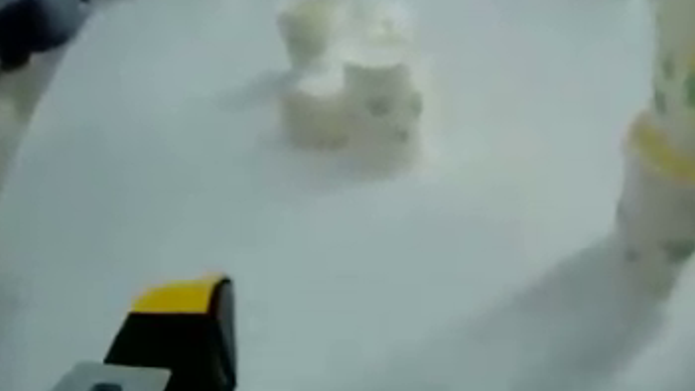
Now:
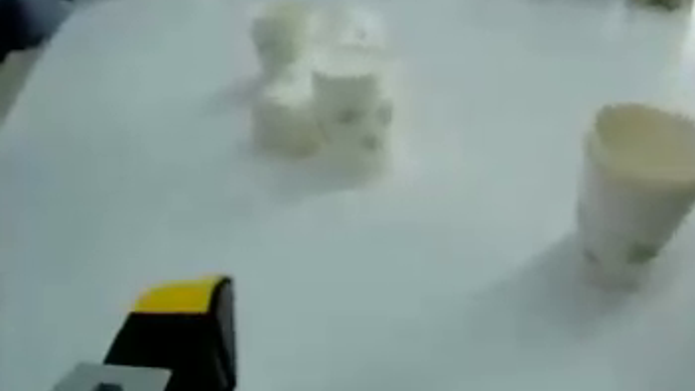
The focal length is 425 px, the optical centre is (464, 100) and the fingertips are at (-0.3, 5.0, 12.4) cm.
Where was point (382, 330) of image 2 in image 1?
[410, 326]
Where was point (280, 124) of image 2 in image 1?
[310, 117]
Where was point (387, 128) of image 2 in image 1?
[417, 120]
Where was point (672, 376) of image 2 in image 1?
[686, 378]
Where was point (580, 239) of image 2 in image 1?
[621, 237]
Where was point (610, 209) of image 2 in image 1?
[652, 206]
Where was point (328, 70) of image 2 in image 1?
[358, 61]
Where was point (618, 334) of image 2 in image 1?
[653, 334]
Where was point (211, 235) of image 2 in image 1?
[236, 231]
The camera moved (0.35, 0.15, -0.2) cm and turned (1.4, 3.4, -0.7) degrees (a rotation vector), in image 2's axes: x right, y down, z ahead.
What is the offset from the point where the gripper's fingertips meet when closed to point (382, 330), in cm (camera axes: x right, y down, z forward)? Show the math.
Same point in image 1: (410, 326)
Lens distortion: too large to triangulate
Depth by eye ≈ 19.5 cm
Right of the camera ≈ -4.3 cm
Down from the camera ≈ 12.0 cm
Offset = (right, down, depth) − fingertips = (-4.3, 12.0, 19.5) − (-0.3, 5.0, 12.4) = (-4.0, 7.0, 7.1) cm
If I closed now, would that point be between the fingertips? no
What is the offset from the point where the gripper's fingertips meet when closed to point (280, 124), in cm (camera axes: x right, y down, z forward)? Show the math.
Same point in image 1: (310, 117)
Lens distortion: small
With the camera's turn undone = (310, 117) rotated by (-1.4, -3.4, 0.7) degrees = (280, 126)
Parallax in y = 126 − 124 = 2 px, too small to triangulate
Depth by eye ≈ 30.3 cm
Right of the camera ≈ -14.0 cm
Down from the camera ≈ 1.8 cm
Offset = (right, down, depth) − fingertips = (-14.0, 1.8, 30.3) − (-0.3, 5.0, 12.4) = (-13.7, -3.2, 17.9) cm
If I closed now, would that point be between the fingertips? no
